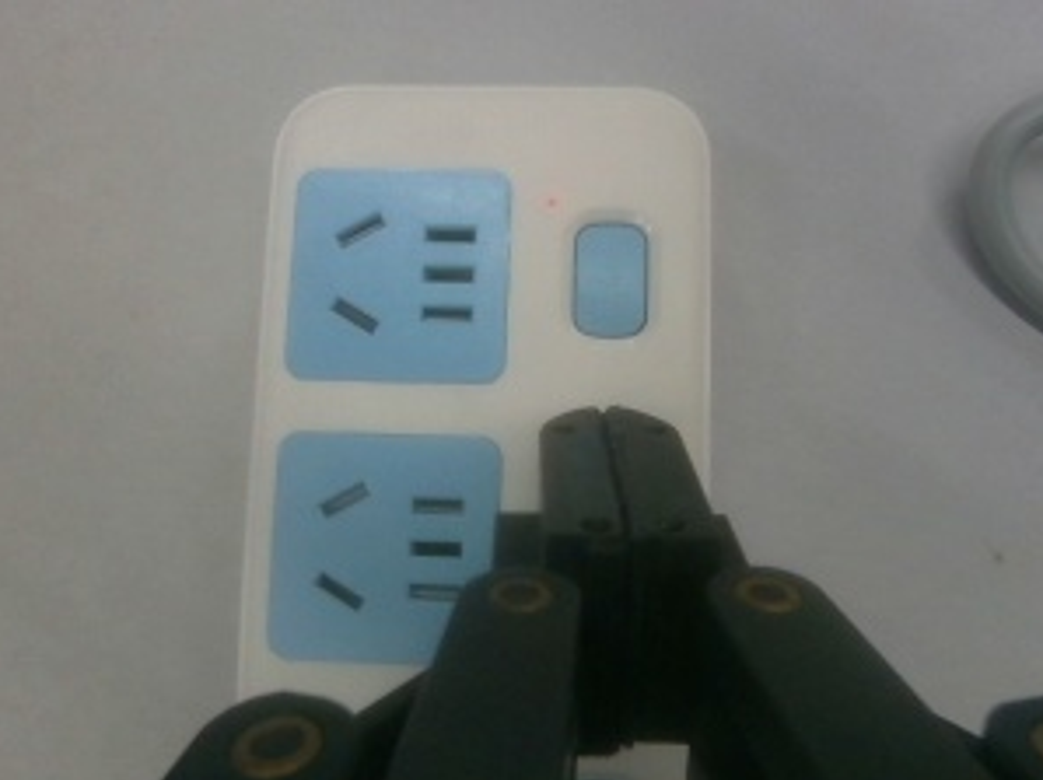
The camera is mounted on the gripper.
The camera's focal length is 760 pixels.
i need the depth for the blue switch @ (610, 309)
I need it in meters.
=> Depth: 0.117m.
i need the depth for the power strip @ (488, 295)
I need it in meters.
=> Depth: 0.118m.
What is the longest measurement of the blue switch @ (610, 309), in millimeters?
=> It's 18mm long.
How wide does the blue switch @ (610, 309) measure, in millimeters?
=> Around 11mm across.
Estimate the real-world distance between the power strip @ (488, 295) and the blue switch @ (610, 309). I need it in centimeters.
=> That's roughly 1.9cm.
